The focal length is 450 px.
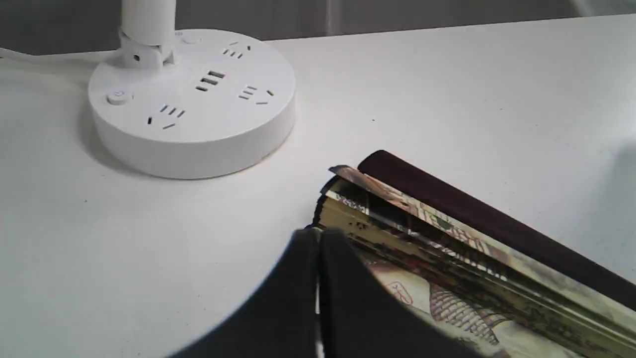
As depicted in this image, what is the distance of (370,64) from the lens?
1.402ft

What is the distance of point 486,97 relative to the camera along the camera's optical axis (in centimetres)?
39.7

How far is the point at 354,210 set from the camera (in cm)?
25.2

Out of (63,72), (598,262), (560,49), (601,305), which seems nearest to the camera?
(601,305)

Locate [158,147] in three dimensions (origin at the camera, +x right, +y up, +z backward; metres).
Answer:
(-0.097, 0.003, -0.282)

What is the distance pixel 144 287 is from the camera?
9.43 inches

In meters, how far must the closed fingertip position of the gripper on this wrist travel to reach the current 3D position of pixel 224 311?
0.13

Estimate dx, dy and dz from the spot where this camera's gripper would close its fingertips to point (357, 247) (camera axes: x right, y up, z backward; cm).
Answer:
(2.4, -2.6, -13.9)

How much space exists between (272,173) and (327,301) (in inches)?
8.80

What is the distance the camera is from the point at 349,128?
353mm

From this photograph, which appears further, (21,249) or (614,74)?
(614,74)

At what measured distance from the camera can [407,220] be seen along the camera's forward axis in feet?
0.80

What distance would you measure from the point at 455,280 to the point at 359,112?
0.555 feet

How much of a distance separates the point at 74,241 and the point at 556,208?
303 millimetres

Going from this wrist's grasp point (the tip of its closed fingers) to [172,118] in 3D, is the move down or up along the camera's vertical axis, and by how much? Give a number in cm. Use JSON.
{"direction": "up", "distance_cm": 5.2}

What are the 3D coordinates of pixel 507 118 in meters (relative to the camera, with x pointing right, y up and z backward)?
(0.163, 0.029, -0.377)

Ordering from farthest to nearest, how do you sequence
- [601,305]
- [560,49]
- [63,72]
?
[560,49]
[63,72]
[601,305]

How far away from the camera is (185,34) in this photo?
14.70 inches

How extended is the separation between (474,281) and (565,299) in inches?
1.65

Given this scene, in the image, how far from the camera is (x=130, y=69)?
0.32 m

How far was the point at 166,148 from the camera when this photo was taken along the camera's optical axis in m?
0.28

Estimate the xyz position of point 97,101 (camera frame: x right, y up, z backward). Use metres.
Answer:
(-0.143, 0.034, -0.300)

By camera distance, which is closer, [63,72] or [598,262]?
[598,262]

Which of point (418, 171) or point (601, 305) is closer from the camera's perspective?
point (601, 305)

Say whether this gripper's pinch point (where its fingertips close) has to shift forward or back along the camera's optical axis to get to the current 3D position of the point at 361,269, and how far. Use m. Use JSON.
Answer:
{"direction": "back", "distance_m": 0.029}

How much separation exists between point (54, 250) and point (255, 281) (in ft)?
0.37

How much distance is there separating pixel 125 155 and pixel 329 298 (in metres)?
0.25
